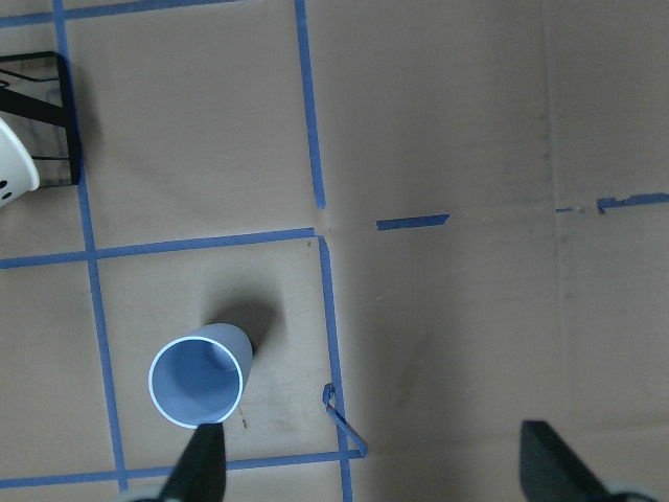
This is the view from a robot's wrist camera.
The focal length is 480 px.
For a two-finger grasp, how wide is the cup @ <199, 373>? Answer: 9.3 cm
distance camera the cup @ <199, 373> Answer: 48.3 cm
